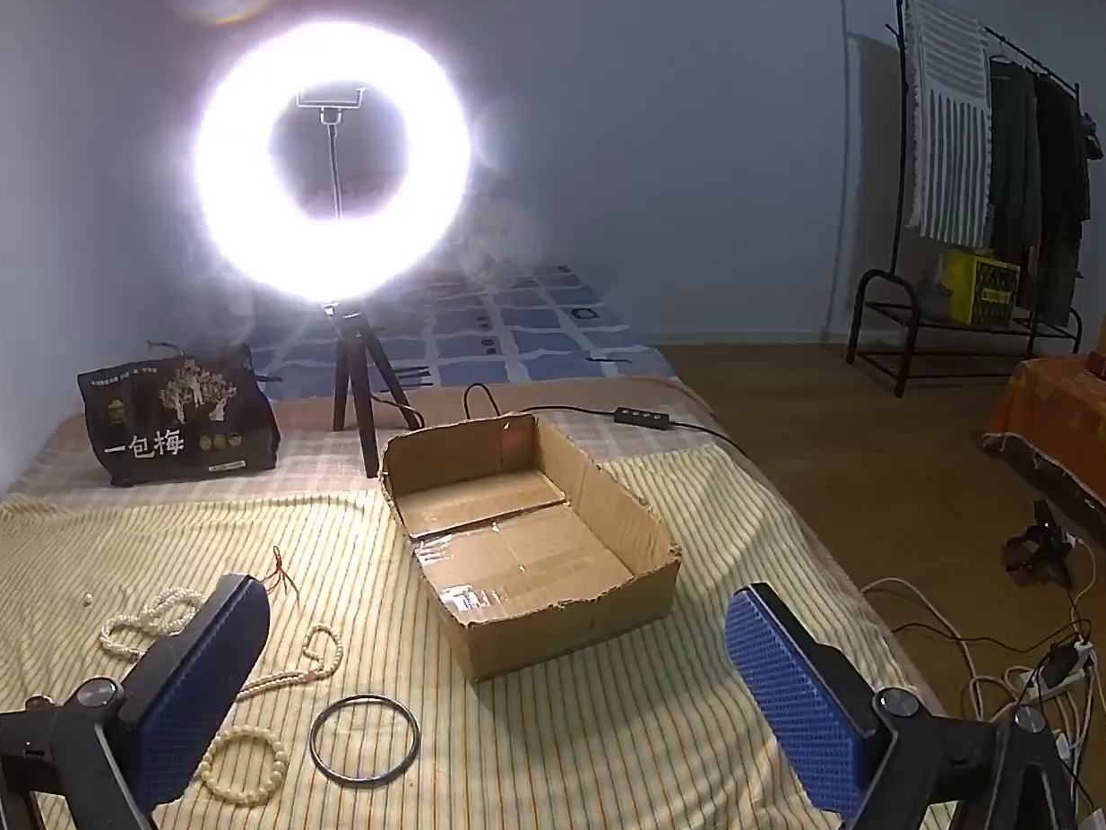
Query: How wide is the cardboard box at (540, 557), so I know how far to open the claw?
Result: approximately 18.2 centimetres
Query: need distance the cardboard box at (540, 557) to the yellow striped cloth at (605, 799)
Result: approximately 22.4 centimetres
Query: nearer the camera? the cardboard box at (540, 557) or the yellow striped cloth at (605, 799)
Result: the yellow striped cloth
